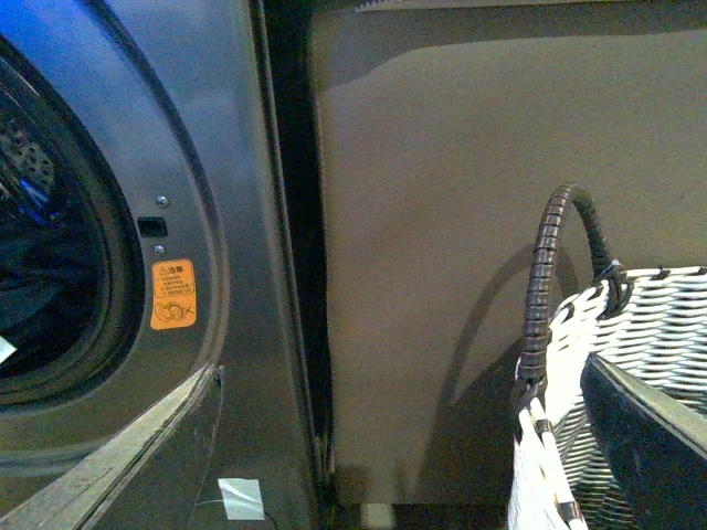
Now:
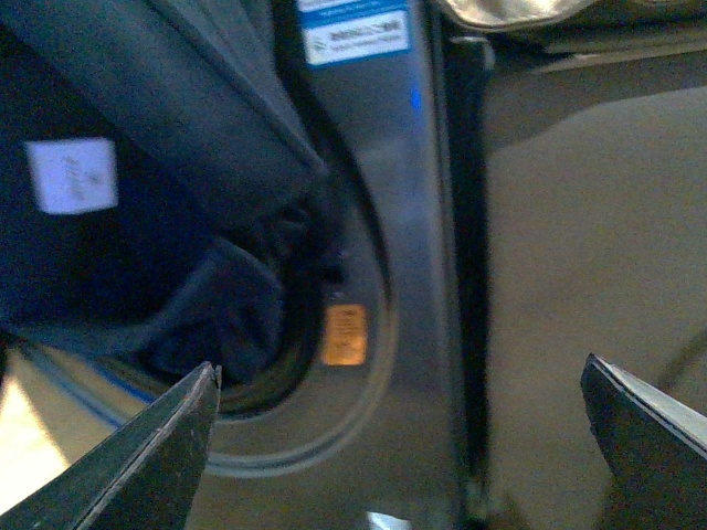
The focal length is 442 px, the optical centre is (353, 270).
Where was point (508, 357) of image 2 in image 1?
[346, 307]
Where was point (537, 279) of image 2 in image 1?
[369, 227]
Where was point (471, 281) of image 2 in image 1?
[306, 230]
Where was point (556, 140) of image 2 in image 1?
[381, 84]
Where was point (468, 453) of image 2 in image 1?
[312, 406]
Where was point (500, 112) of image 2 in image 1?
[328, 49]
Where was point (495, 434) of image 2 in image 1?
[337, 384]
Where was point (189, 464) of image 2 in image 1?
on the gripper
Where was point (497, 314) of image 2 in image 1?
[333, 264]
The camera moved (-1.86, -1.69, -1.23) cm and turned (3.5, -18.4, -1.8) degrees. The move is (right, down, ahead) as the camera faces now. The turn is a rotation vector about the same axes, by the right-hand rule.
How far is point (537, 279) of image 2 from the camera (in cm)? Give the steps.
In image 1: (369, 227)
Lens distortion: small
Without the rotation = (369, 227) rotated by (-3.5, 18.4, 1.8) degrees = (519, 255)
Shift in y = 255 - 279 = -24 px
Pixels from centre = 255 - 270 = -15 px
Depth = (focal length × move down - pixels from centre × move ahead) / shift = (442 × (-1.69) - (-15) × (-1.23)) / (-24) = (-746.98 - 18.45) / (-24) = -765.43 / (-24) = 31.9 cm
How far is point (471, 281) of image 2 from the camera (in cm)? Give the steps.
In image 1: (306, 230)
Lens distortion: small
Without the rotation = (306, 230) rotated by (-3.5, 18.4, 1.8) degrees = (450, 258)
Shift in y = 258 - 281 = -23 px
Pixels from centre = 258 - 270 = -12 px
Depth = (focal length × move down - pixels from centre × move ahead) / shift = (442 × (-1.69) - (-12) × (-1.23)) / (-23) = (-746.98 - 14.76) / (-23) = -761.74 / (-23) = 33.1 cm
